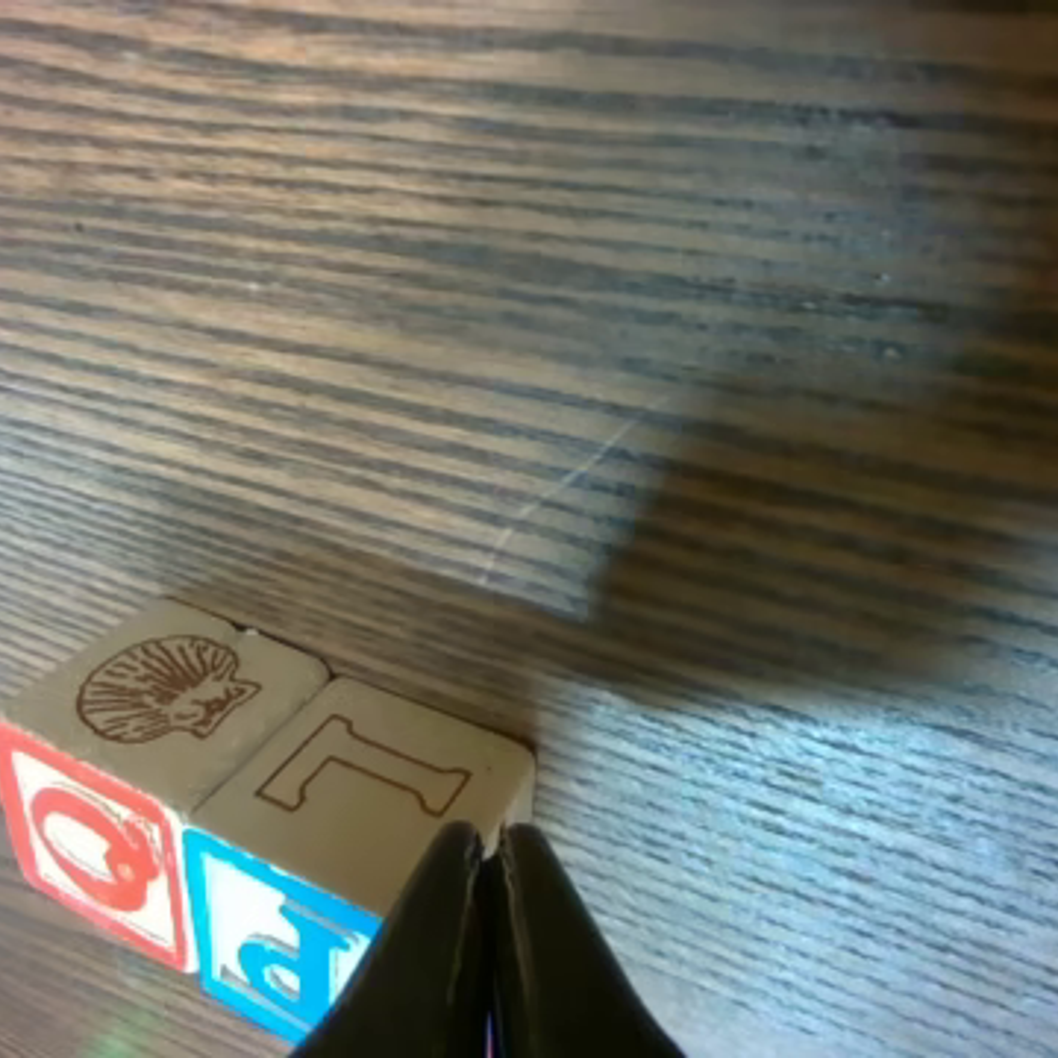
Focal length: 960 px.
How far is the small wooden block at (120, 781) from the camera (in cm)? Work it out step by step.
Physical span ≈ 3.9 cm
Endpoints: (64, 903), (199, 612)
Span in pixels = √((199 - 64)² + (903 - 612)²) = 321 px
Depth = focal length · physical span / span in pixels = 960 · 3.9 / 321 = 11.7 cm
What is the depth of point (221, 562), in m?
0.128
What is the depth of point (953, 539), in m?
0.083
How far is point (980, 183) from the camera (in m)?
0.071
